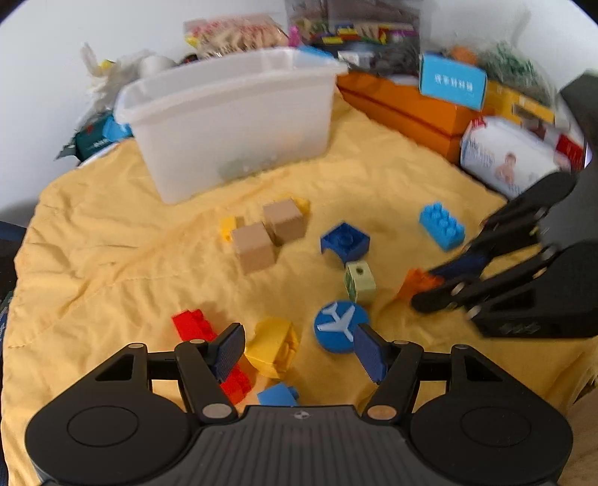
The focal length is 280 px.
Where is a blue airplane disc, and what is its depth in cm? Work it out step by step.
Position in the image: (340, 325)
Endpoints: (325, 350), (351, 301)
Apparent size = sqrt((351 - 325)^2 + (350 - 301)^2) = 55 px
Actual size: about 3.9 cm
Distance from the camera = focal length * actual size / apparent size = 280 * 3.9 / 55 = 19.9 cm
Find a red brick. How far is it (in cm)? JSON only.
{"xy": [193, 323], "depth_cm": 17.7}
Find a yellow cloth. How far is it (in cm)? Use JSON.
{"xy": [112, 243], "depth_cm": 26.6}
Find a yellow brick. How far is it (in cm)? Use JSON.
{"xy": [273, 348], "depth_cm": 15.7}
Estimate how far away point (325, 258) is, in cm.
24.0
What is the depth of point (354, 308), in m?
0.192
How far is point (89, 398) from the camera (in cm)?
5.3
